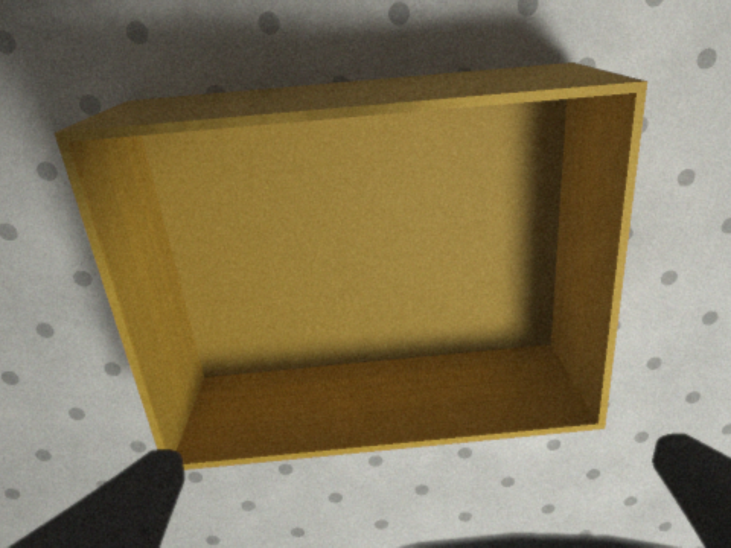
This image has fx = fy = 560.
the spot at pixel 14,331 observed depth	26.8 cm
the spot at pixel 306,76 to the bin at 366,258 straight line	8.0 cm
the spot at pixel 375,219 depth value	24.6 cm
